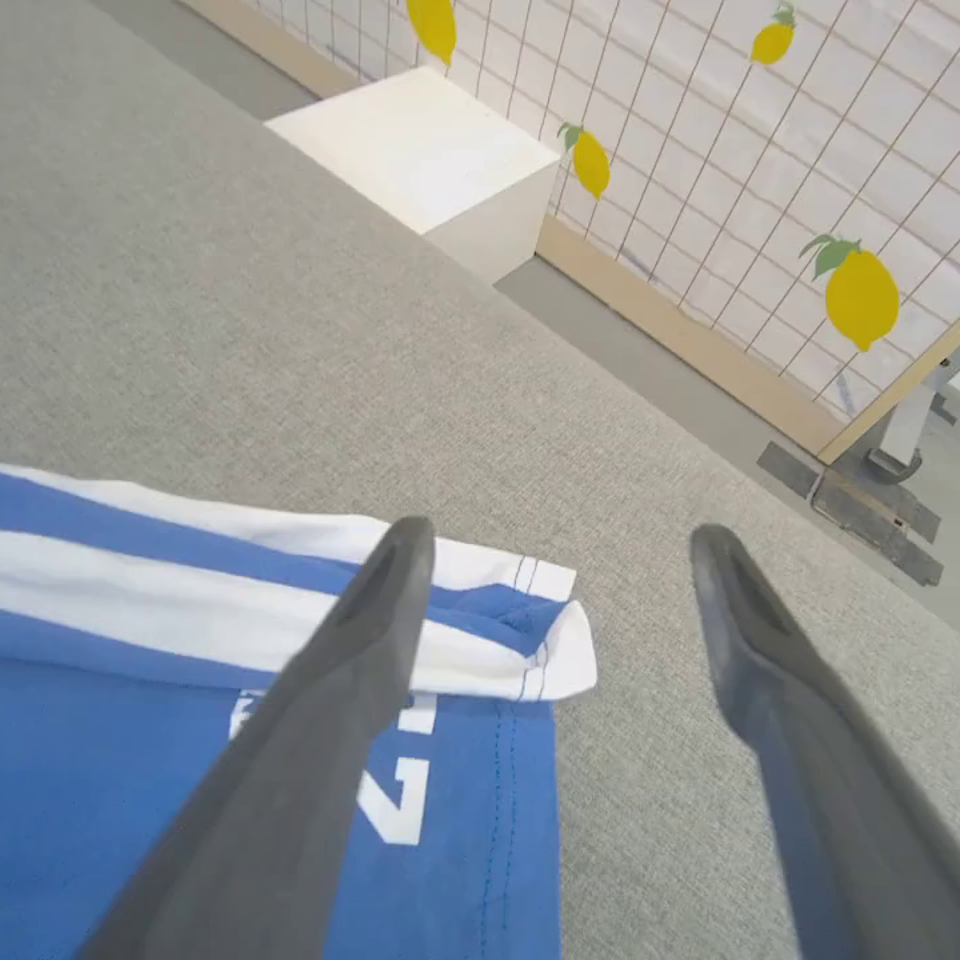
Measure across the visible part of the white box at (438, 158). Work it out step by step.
Real span ~ 27.0 cm
Endpoints: (345, 92), (539, 230)
Apparent span = sqrt((539 - 345)**2 + (230 - 92)**2) = 238 px
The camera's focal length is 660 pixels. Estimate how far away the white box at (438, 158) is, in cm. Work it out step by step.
Depth = focal length * real span / apparent span = 660 * 27.0 / 238 = 74.9 cm
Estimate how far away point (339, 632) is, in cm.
8.5
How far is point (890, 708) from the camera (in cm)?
24.6
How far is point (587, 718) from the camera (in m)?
0.209
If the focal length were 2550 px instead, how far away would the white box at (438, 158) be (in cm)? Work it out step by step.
Depth = focal length * real span / apparent span = 2550 * 27.0 / 238 = 289.3 cm
